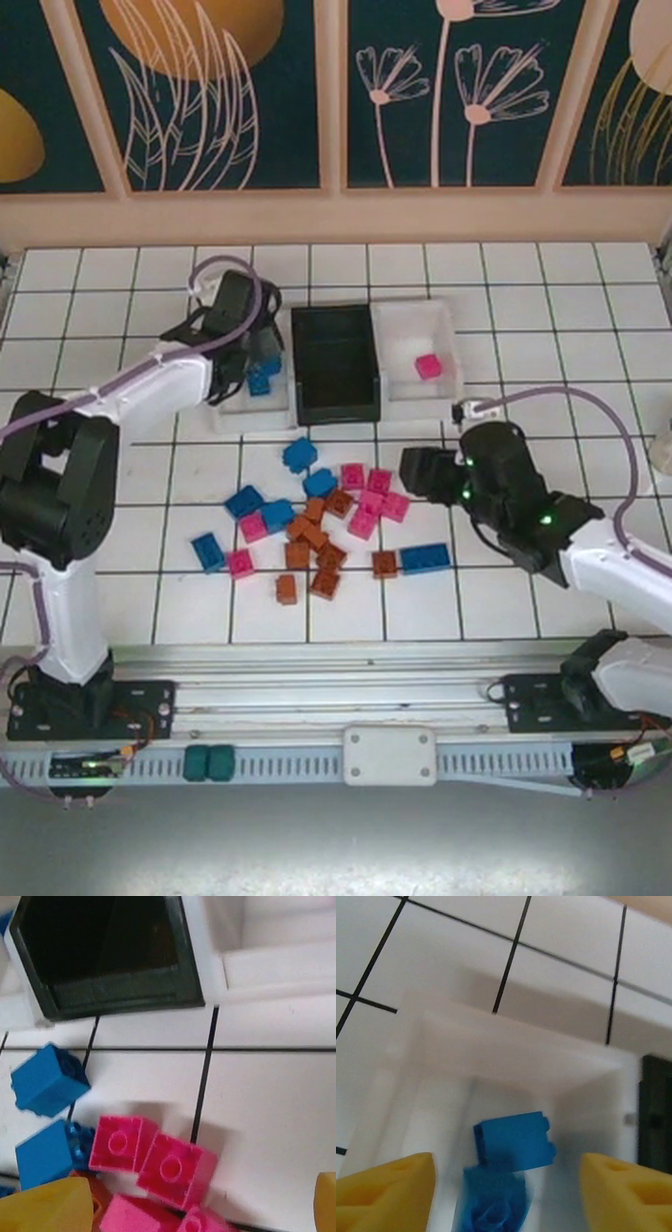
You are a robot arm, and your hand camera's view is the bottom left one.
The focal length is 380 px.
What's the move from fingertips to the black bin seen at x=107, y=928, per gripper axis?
8 cm to the left, 3 cm up, 27 cm forward

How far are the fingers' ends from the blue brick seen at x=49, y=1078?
18 cm

